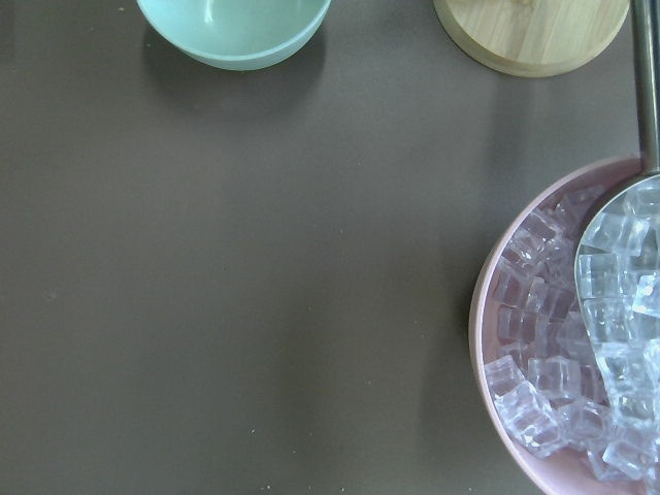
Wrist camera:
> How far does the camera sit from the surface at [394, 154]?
35.2 centimeters.
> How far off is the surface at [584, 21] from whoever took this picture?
35.0 centimeters.
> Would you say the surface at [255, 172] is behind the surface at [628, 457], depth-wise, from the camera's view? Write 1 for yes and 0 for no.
1
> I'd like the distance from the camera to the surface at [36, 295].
34.2 centimeters.
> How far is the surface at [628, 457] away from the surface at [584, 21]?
29.7 centimeters.
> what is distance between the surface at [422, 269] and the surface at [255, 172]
14.1 centimeters.
